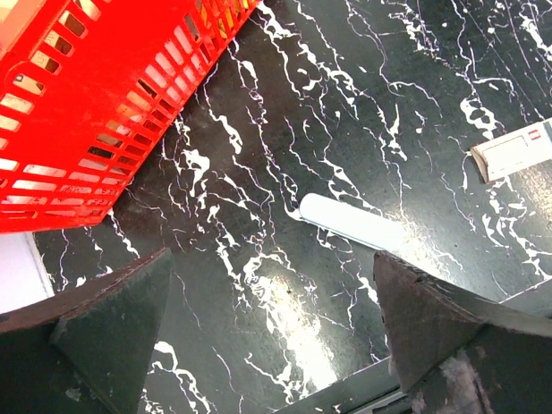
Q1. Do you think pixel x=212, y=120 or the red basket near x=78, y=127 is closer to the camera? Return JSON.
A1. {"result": "red basket near x=78, y=127"}

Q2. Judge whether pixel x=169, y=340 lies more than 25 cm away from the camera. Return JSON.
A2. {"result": true}

